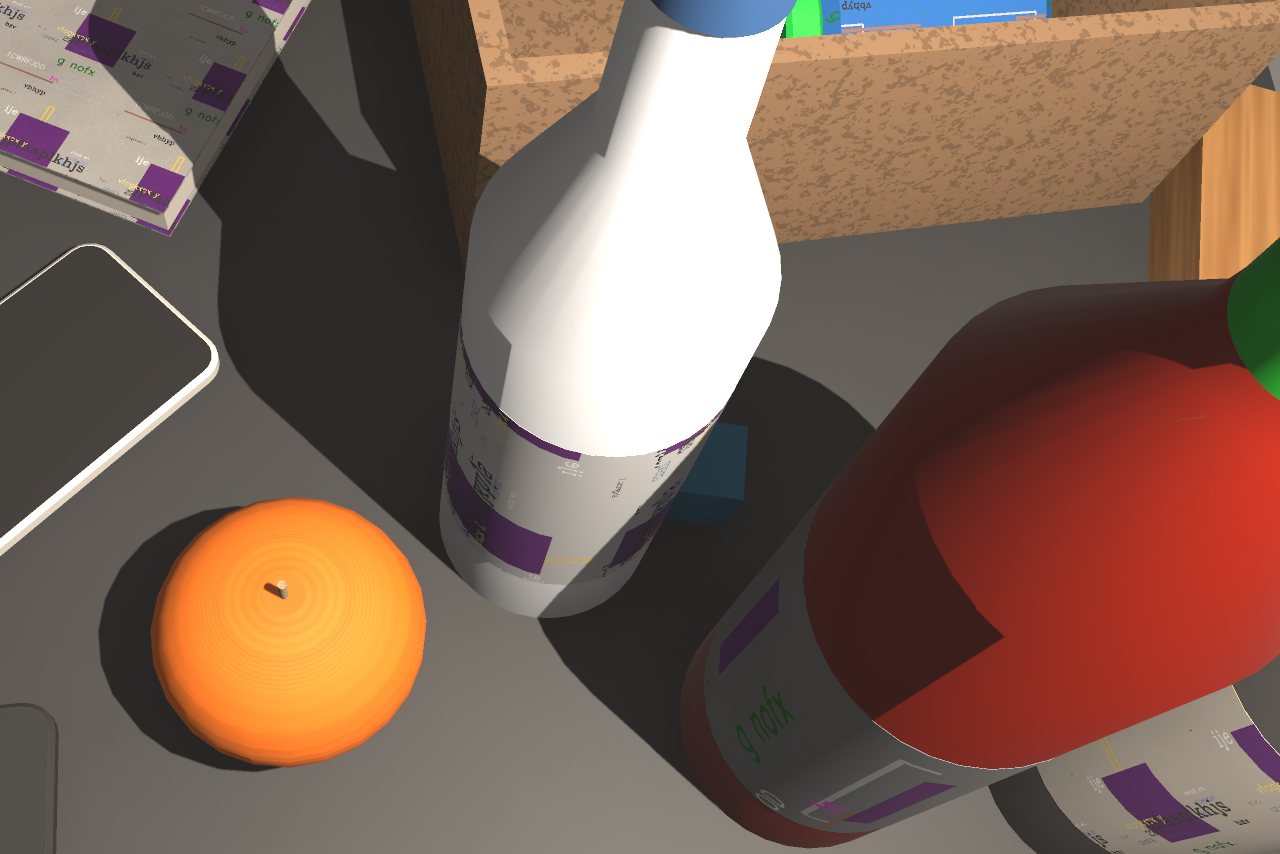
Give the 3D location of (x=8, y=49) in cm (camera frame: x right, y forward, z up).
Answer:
(-23.8, 51.8, 14.2)

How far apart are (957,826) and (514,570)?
0.181 metres

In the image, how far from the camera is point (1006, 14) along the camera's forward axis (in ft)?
1.747

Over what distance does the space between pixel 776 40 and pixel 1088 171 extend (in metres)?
0.357

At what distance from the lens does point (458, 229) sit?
1.743ft

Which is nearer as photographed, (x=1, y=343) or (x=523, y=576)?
(x=523, y=576)

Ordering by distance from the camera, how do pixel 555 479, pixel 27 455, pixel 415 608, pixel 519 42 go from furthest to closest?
pixel 519 42 → pixel 27 455 → pixel 415 608 → pixel 555 479

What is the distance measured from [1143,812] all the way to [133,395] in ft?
1.172

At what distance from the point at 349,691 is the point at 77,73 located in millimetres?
274

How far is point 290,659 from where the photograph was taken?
1.279 feet

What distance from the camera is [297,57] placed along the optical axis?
55.9 centimetres

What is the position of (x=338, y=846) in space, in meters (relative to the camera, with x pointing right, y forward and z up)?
(-0.097, 0.441, -0.135)

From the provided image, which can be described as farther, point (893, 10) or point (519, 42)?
point (519, 42)

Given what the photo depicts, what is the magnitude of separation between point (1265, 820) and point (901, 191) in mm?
274

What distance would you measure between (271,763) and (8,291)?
0.209m

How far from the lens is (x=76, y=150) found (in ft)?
1.660

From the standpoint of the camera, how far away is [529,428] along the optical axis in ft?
1.132

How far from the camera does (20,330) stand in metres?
0.484

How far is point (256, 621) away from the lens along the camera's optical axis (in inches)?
15.38

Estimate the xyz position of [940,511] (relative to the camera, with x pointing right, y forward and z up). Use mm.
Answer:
(57, 261, -16)

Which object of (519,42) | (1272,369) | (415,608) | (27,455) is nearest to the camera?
(1272,369)

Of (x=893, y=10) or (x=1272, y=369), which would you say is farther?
(x=893, y=10)

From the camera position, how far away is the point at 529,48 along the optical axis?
1.893 ft
